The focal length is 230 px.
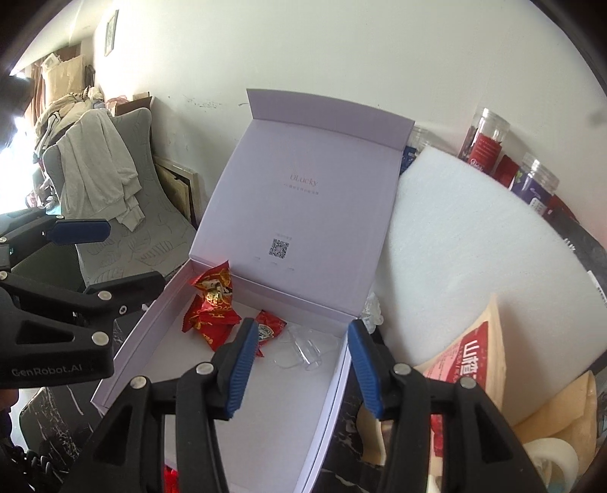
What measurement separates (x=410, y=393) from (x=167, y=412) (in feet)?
0.285

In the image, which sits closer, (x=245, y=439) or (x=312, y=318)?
(x=245, y=439)

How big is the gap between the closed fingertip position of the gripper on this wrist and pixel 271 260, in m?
0.144

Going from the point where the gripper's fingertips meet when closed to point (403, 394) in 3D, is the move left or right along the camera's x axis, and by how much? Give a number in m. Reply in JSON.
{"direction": "right", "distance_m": 0.033}

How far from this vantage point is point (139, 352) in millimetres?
204

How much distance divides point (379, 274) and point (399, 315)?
0.056 m

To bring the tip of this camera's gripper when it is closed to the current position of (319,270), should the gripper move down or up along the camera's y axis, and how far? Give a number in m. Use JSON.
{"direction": "up", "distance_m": 0.028}

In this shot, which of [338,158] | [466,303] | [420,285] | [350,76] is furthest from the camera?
[350,76]

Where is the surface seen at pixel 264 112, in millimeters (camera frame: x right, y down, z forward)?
(-54, -214, 280)

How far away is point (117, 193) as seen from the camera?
590mm

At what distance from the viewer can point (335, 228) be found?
0.856 ft

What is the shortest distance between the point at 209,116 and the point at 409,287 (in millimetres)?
689

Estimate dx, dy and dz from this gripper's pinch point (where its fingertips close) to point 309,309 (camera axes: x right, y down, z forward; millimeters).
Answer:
(8, 18, 137)

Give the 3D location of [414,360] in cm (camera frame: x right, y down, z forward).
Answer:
(13.1, 11.5, 23.3)

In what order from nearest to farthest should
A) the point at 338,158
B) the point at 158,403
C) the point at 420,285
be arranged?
the point at 158,403
the point at 420,285
the point at 338,158

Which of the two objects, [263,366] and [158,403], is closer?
[158,403]

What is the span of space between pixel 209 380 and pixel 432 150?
0.303m

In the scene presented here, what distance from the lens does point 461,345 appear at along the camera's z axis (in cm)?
14.8

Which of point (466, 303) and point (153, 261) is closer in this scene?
point (466, 303)

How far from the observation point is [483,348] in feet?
0.404

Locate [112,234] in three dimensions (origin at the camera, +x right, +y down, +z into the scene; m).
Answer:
(-0.668, -0.097, 0.618)

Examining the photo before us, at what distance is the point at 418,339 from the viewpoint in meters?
0.226

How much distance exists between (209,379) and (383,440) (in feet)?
0.613

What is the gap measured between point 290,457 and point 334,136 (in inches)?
15.31

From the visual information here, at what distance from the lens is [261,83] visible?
41.4 centimetres

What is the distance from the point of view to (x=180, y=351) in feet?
0.792

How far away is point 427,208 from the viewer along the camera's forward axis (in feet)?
0.725
